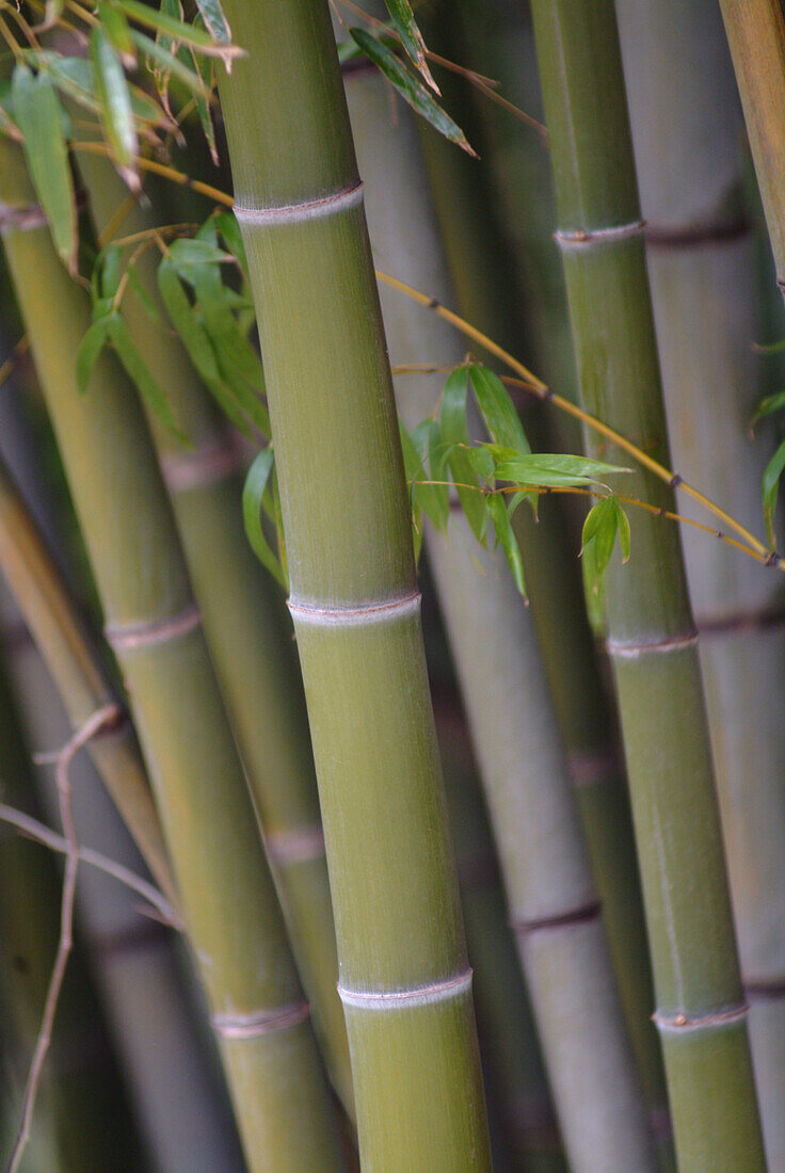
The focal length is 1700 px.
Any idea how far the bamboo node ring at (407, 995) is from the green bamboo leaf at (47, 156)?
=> 45.5 cm
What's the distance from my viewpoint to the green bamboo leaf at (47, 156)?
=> 76.7 cm
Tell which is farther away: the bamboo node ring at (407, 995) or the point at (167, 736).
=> The point at (167, 736)
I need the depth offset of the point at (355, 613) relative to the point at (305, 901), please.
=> -41.6 cm
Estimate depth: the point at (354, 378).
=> 83.7 cm
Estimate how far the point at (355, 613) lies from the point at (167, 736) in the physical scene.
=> 26.0 cm
